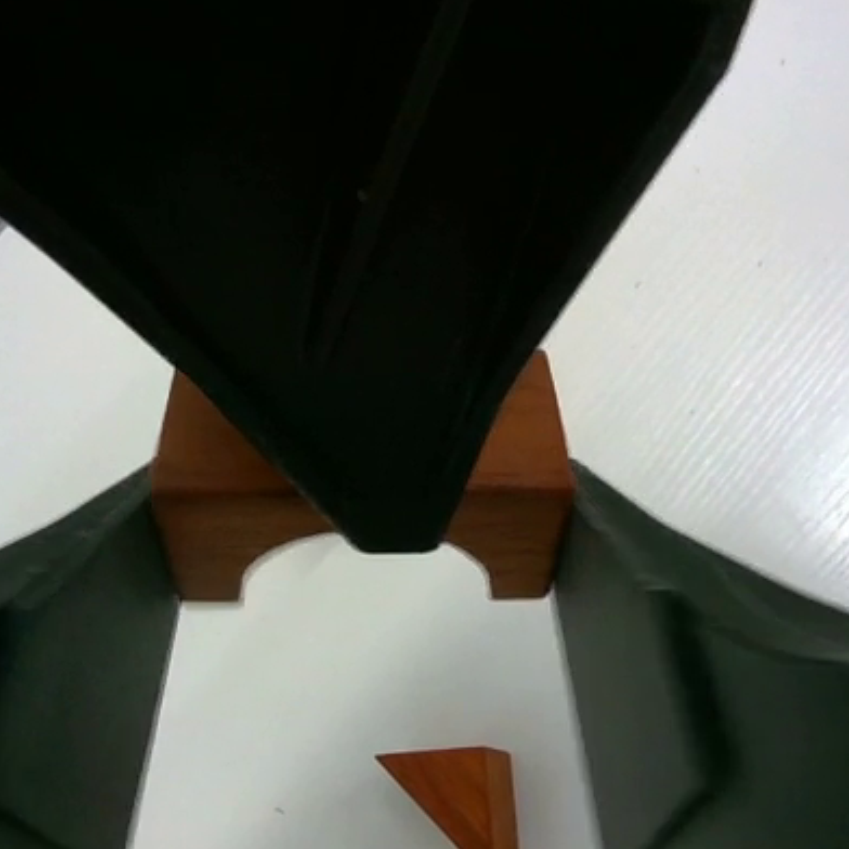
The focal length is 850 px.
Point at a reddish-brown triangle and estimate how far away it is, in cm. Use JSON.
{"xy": [460, 785], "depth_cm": 28.1}
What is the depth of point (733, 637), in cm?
6.9
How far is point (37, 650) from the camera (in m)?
0.090
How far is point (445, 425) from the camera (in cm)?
10.4
